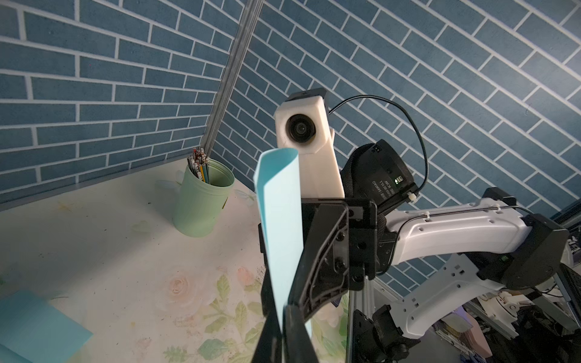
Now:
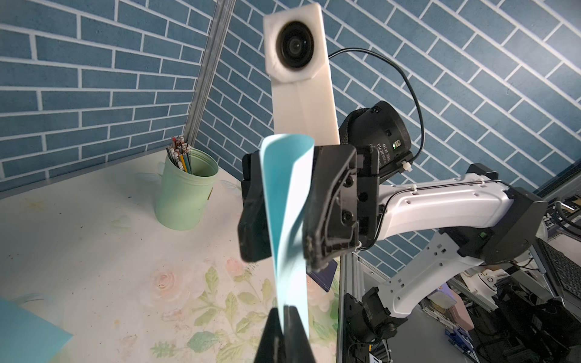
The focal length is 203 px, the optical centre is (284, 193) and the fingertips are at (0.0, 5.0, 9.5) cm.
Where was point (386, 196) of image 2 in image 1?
[398, 223]
